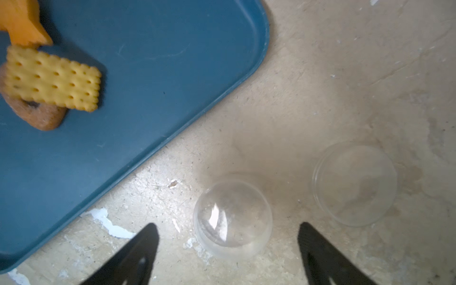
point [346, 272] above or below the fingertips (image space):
Below.
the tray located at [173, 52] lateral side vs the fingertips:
Left.
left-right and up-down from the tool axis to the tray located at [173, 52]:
Left by 0.05 m / up by 0.09 m.
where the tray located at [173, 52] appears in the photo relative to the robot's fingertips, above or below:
Above.
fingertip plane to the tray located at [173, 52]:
0.08 m.
